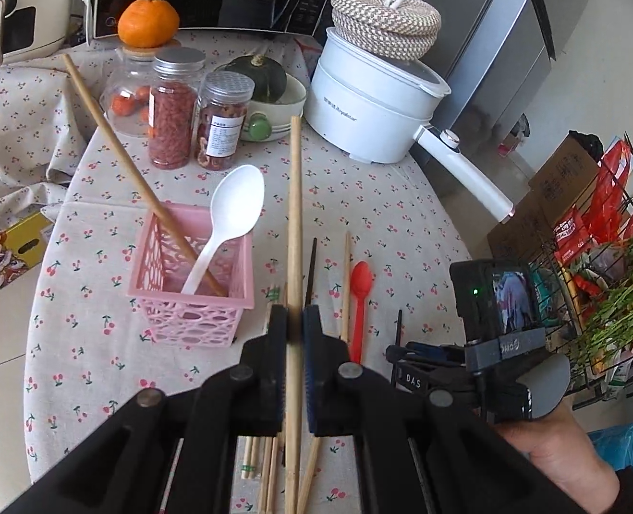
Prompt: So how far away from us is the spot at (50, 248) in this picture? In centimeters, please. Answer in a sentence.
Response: The spot at (50, 248) is at a depth of 21.2 centimeters.

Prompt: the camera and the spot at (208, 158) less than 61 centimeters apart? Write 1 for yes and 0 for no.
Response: 1

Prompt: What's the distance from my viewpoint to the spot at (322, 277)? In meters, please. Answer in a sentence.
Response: The camera sees the spot at (322, 277) at a depth of 0.329 meters.

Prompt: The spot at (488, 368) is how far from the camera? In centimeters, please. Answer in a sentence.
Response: From the lens, the spot at (488, 368) is about 15.7 centimeters away.

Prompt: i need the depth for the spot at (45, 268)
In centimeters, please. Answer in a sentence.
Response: The spot at (45, 268) is at a depth of 20.1 centimeters.

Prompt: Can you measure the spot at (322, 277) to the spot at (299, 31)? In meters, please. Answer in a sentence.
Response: Taking depth into account, the spot at (322, 277) and the spot at (299, 31) are 0.519 meters apart.

